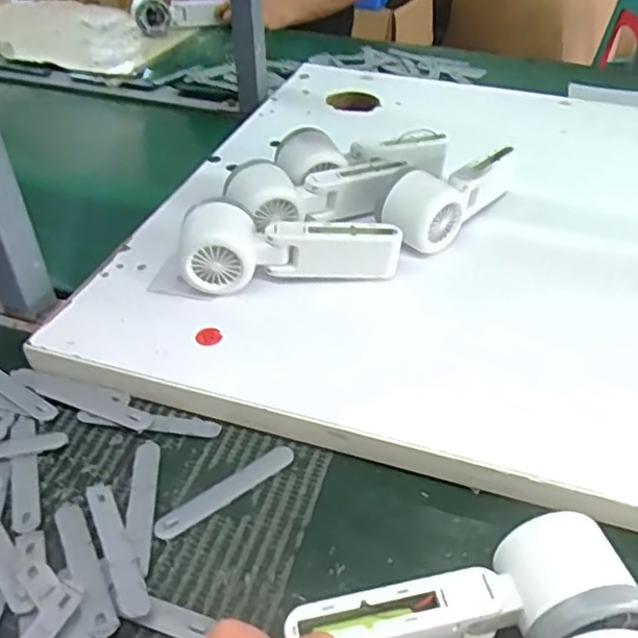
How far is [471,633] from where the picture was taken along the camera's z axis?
0.32 m

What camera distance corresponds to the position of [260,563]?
0.36 m

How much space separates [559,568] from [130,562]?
22.4 cm

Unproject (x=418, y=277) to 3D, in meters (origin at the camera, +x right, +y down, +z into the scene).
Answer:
(0.081, -0.033, 0.529)

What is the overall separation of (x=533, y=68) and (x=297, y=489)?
0.85m

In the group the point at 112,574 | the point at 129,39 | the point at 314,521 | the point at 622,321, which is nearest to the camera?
the point at 112,574

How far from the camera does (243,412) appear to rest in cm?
43.0

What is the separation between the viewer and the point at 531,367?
516 mm

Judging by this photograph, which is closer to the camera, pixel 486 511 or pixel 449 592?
pixel 449 592

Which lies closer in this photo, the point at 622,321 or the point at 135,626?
the point at 135,626

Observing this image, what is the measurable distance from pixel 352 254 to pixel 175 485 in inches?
8.37

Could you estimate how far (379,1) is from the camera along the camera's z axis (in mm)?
2364

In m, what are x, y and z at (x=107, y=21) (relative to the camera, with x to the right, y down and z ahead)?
(-0.388, -0.547, 1.200)

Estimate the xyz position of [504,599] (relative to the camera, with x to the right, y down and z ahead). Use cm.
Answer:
(8.7, 13.2, 30.6)

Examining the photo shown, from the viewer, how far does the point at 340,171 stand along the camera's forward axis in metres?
0.57

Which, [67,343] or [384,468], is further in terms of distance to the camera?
[67,343]

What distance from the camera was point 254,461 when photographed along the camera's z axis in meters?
0.42

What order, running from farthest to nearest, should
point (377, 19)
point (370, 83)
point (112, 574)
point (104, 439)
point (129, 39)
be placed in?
point (377, 19) → point (129, 39) → point (370, 83) → point (104, 439) → point (112, 574)

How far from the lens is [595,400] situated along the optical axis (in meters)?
0.51

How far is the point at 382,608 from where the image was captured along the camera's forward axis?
12.05 inches

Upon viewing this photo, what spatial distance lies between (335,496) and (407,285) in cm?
19.5

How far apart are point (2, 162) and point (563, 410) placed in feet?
1.49

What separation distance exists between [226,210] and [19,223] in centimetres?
15.5
